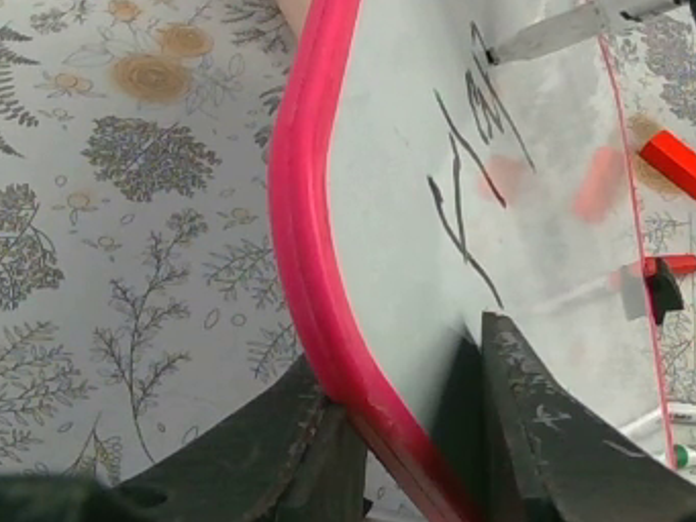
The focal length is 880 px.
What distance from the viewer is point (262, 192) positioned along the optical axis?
43.7cm

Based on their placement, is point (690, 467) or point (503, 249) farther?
point (690, 467)

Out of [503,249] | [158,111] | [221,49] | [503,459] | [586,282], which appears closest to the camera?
[503,459]

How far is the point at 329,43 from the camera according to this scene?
0.12m

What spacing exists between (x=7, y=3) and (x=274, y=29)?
14.6 cm

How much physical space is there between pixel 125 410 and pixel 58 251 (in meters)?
0.08

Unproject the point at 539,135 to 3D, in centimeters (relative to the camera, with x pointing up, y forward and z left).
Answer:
(3.5, 24.2, -5.4)

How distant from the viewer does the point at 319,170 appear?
4.22 inches

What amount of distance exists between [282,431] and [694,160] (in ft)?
1.70

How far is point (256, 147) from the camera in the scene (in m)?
0.46

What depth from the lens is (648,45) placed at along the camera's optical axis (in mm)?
662

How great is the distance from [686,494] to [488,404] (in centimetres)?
4.7

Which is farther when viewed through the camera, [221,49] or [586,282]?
[221,49]

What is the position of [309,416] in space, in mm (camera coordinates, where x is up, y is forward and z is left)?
(-17, 98, 4)

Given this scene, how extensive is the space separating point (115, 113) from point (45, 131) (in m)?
0.04

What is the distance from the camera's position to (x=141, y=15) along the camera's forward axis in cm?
50.0

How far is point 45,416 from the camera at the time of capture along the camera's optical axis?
1.089ft

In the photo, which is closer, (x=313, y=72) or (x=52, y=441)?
(x=313, y=72)

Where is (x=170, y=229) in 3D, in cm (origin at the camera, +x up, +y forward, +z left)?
(1.5, 40.5, 7.9)

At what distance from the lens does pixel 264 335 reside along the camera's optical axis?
1.254 ft

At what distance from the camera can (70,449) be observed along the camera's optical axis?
0.33 m

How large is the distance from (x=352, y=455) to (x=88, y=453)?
0.763ft

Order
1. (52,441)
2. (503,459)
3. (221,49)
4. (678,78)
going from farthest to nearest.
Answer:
(678,78), (221,49), (52,441), (503,459)
